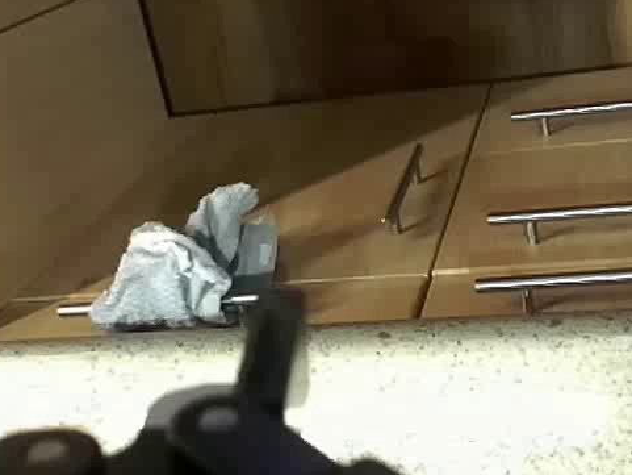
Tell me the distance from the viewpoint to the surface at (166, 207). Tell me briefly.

The z-distance from the camera to the surface at (166, 207) is 1.103 m.

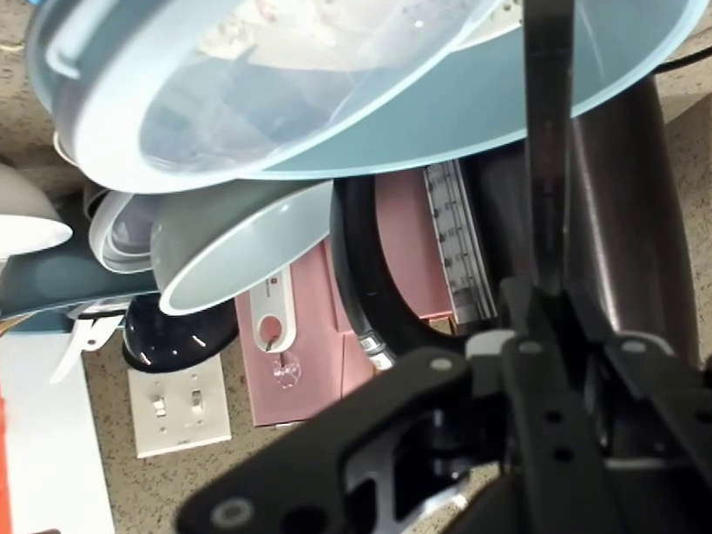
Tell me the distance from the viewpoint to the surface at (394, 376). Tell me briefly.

The z-distance from the camera to the surface at (394, 376) is 0.117 m.

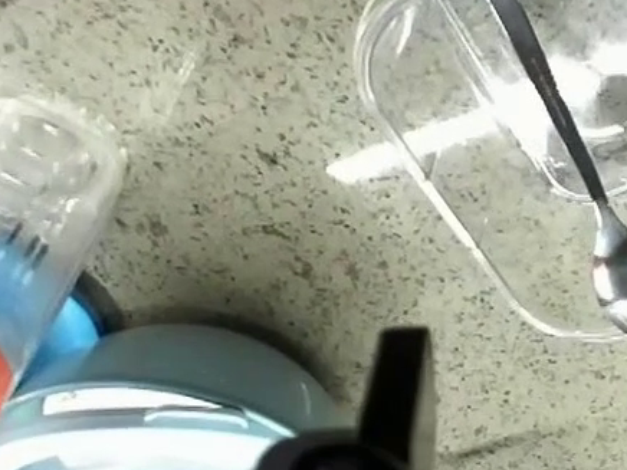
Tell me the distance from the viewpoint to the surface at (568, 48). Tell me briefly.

The z-distance from the camera to the surface at (568, 48) is 0.463 m.

